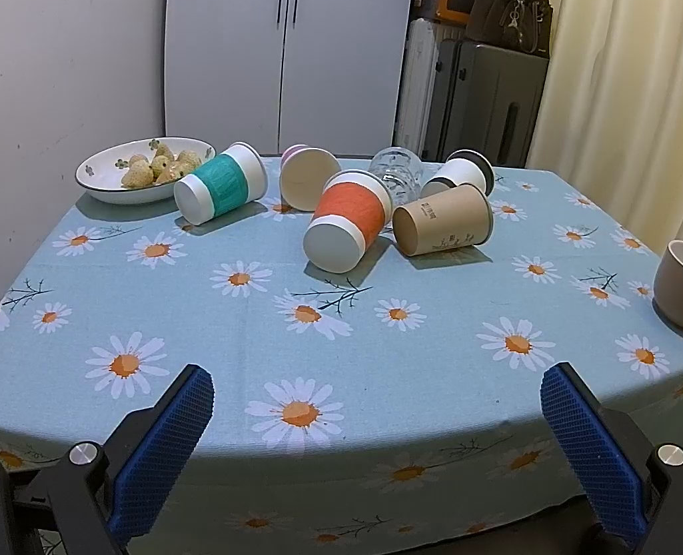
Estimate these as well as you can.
### Measured from the camera, is the spot at 621,282 farther than the spot at 220,547?
Options: Yes | No
Yes

### Where along the depth axis is the table at 218,335, counting from the camera?
Options: 8 centimeters | 30 centimeters | 16 centimeters
30 centimeters

### Need depth of the spot at 214,202 from the camera.
Options: 42 centimeters | 87 centimeters | 61 centimeters
42 centimeters

